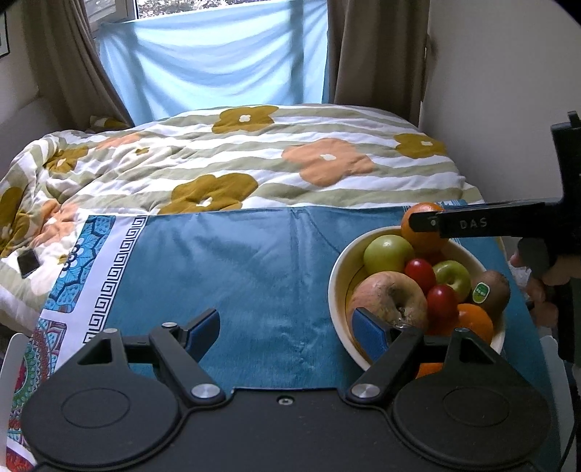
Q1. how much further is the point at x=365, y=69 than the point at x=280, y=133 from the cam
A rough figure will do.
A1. It's 16 cm farther away.

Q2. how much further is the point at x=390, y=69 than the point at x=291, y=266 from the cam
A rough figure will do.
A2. It's 79 cm farther away.

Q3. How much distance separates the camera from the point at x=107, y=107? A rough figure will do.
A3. Looks like 121 cm.

